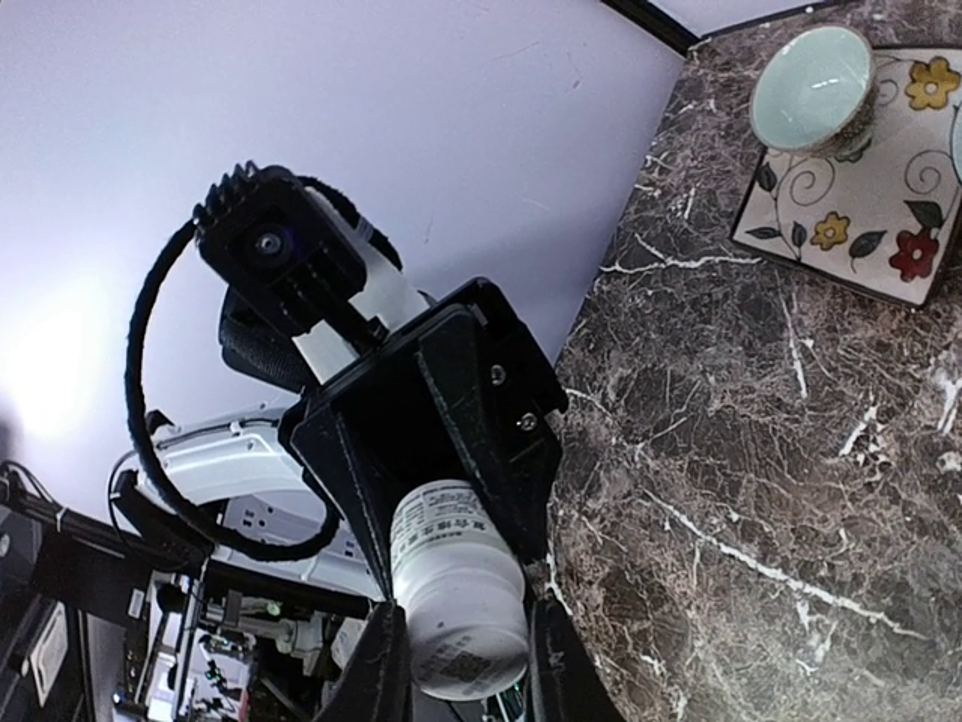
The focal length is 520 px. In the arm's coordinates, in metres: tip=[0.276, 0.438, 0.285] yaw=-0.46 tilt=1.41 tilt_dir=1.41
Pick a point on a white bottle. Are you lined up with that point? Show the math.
White bottle: at (459, 578)
Where the gripper would land if lowered straight down: (468, 623)
Error right in the picture ≈ 0.005 m
Error up in the picture ≈ 0.008 m
Picture right, in the arm's axes = (cos(yaw), sin(yaw)) = (cos(-0.46), sin(-0.46)) = (0.896, -0.444)
Picture up, in the arm's axes = (-sin(yaw), cos(yaw)) = (0.444, 0.896)
Move = error right × picture right + error up × picture up = 0.005 × (0.896, -0.444) + 0.008 × (0.444, 0.896) = (0.008, 0.005) m
Goal = tip + move = (0.276, 0.438) + (0.008, 0.005) = (0.284, 0.443) m
Distance to move = √(0.008² + 0.005²) = 0.009 m
Lined up (within 0.02 m)? 0.009 < 0.02, so yes
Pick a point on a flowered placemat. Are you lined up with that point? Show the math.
Flowered placemat: at (866, 217)
Where the gripper would land if lowered straight down: (468, 623)
Error right in the picture ≈ 0.114 m
Error up in the picture ≈ 0.243 m
Picture right, in the arm's axes = (cos(yaw), sin(yaw)) = (cos(-0.46), sin(-0.46)) = (0.896, -0.444)
Picture up, in the arm's axes = (-sin(yaw), cos(yaw)) = (0.444, 0.896)
Move = error right × picture right + error up × picture up = 0.114 × (0.896, -0.444) + 0.243 × (0.444, 0.896) = (0.210, 0.167) m
Goal = tip + move = (0.276, 0.438) + (0.210, 0.167) = (0.486, 0.605) m
Distance to move = √(0.210² + 0.167²) = 0.268 m
Lined up (within 0.02 m)? 0.268 ≥ 0.02, so no
